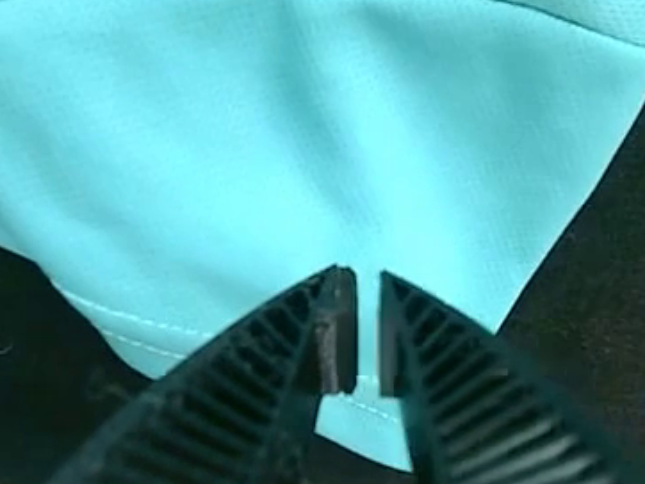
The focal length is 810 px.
**What is the distance between the camera and point (569, 22) in cm? Tell me briefly.**
I'd estimate 14.4 cm.

**What is the distance between the camera and point (457, 340) in cm? Tell me briefly.**
I'd estimate 11.0 cm.

**What is the distance between the camera and point (458, 456) in cm? Tell me briefly.**
I'd estimate 9.1 cm.

**What is the distance between the camera and point (218, 193) in cm? Tell me briefly.**
I'd estimate 15.5 cm.

**What is the distance between the camera and point (139, 262) in cm? Tell me briefly.**
I'd estimate 15.9 cm.

**What is the distance between the camera and point (576, 303) in cm? Tell me briefly.**
I'd estimate 18.1 cm.

**If I'm looking through this camera, how far away is point (606, 374) in cm? Tell me briefly.**
18.7 cm from the camera.

**Any idea how far point (606, 374) is from point (576, 303) in cm? Tell me briefly.**
That's roughly 2.0 cm.

